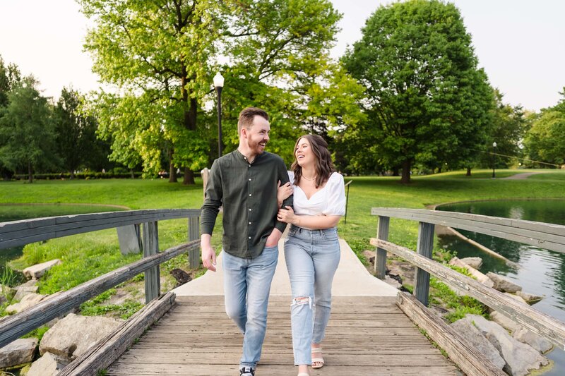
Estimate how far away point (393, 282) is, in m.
6.117
